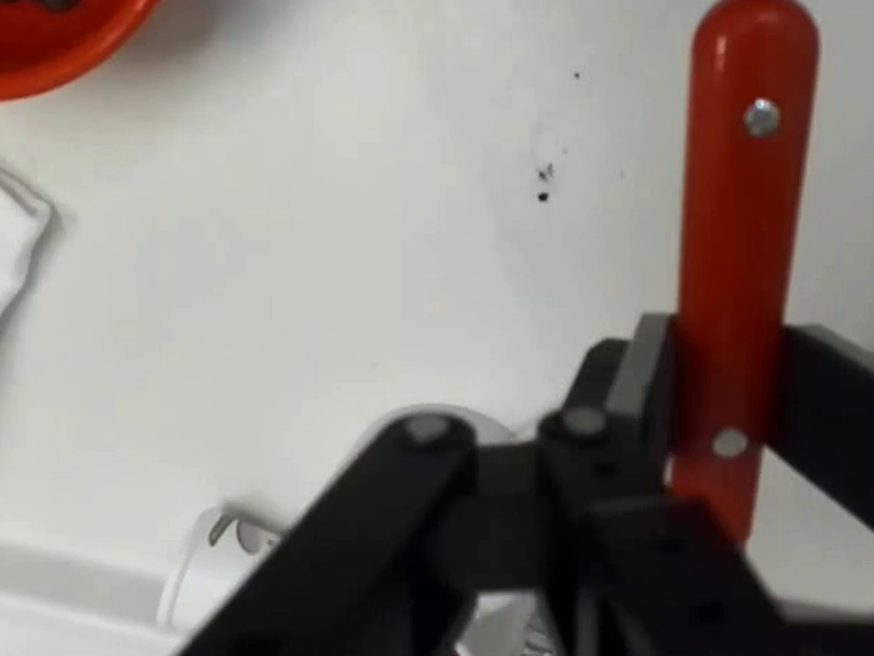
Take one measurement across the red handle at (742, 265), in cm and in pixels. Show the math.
Physical span ≈ 1.6 cm
Edge pixels: (680, 258), (790, 271)
Span in the image = sqrt((790 - 680)^2 + (271 - 258)^2) = 111 px
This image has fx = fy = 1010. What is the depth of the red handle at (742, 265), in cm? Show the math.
Depth = focal length * physical span / span in the image = 1010 * 1.6 / 111 = 14.6 cm
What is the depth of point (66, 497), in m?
0.41
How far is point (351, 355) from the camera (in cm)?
36.1
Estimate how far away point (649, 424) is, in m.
0.13
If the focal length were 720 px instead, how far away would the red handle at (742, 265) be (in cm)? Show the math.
Depth = focal length * physical span / span in the image = 720 * 1.6 / 111 = 10.4 cm
